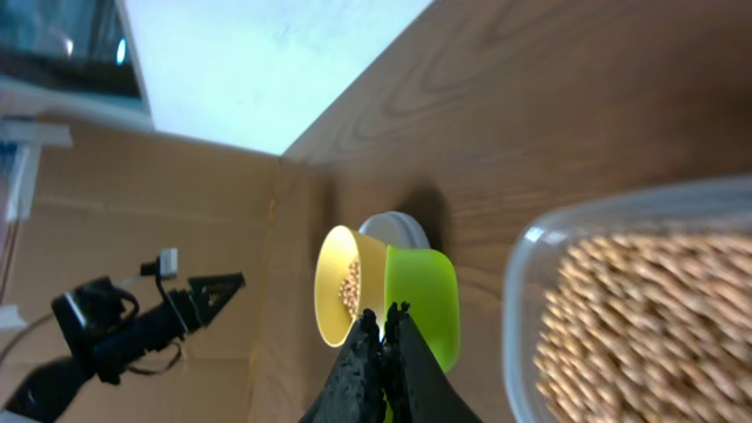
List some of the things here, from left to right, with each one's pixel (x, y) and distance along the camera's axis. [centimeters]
1. yellow cup: [343, 244]; 42.2 cm
2. white round lid: [393, 228]; 39.1 cm
3. clear plastic container: [722, 205]; 12.6 cm

